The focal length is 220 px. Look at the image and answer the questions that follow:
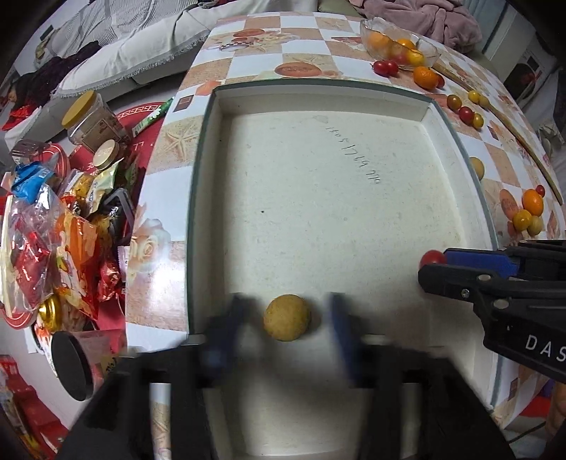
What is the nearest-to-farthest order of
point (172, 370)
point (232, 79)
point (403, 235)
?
point (172, 370) → point (403, 235) → point (232, 79)

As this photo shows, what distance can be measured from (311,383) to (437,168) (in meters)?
0.202

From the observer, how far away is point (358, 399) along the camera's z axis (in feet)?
0.365

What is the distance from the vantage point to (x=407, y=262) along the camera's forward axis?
134 mm

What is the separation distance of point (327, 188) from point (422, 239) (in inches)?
3.20

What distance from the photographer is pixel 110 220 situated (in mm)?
278

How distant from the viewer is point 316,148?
0.159 metres

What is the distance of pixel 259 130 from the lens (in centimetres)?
16.4

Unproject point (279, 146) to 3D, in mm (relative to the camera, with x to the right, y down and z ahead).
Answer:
(-4, -74, 159)

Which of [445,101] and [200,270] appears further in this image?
[445,101]

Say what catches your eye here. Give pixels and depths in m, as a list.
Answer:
- tan fruit (286, 317): 0.105 m

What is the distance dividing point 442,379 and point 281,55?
335 mm

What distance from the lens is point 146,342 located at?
0.125 metres

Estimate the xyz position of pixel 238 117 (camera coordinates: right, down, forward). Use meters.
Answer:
(-0.042, -0.111, 0.170)

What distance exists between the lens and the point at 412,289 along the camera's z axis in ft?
0.425

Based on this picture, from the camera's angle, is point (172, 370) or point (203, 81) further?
point (203, 81)

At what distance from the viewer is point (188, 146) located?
166 millimetres

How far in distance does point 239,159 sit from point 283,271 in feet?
0.299
